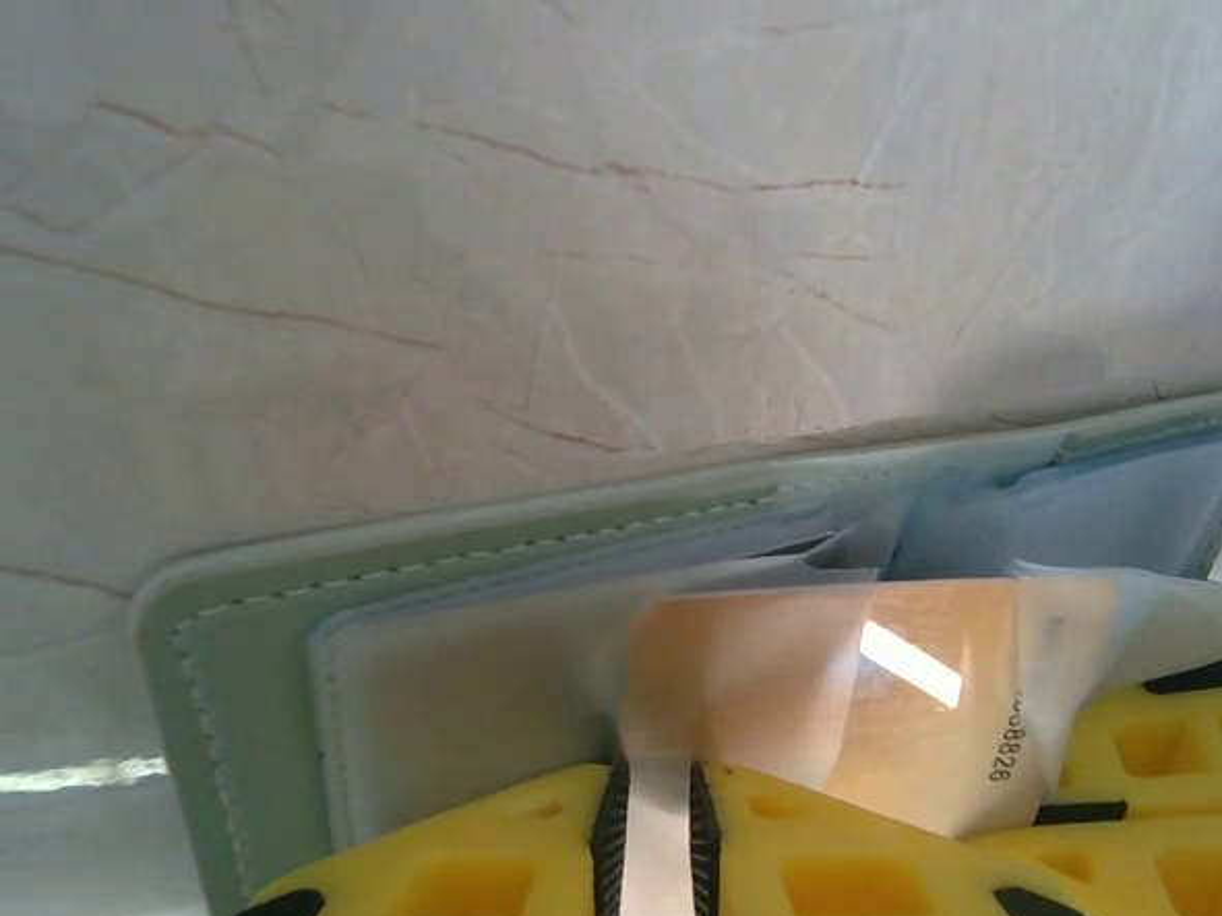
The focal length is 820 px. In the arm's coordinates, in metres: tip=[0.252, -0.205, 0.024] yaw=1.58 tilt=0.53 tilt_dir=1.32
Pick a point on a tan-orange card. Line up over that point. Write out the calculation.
Tan-orange card: at (786, 662)
Going straight down, the gripper lands at: (653, 801)
Gap right in the picture ≈ 0.015 m
Gap up in the picture ≈ 0.017 m
Picture right, in the arm's axes = (cos(yaw), sin(yaw)) = (cos(1.58), sin(1.58)) = (-0.009, 1.000)
Picture up, in the arm's axes = (-sin(yaw), cos(yaw)) = (-1.000, -0.009)
Move = gap right × picture right + gap up × picture up = 0.015 × (-0.009, 1.000) + 0.017 × (-1.000, -0.009) = (-0.017, 0.015) m
Target = tip + move = (0.252, -0.205) + (-0.017, 0.015) = (0.235, -0.190) m
Length of the move = √((-0.017)² + 0.015²) = 0.023 m
Lined up before the move (within 0.02 m)? 0.023 ≥ 0.02, so no
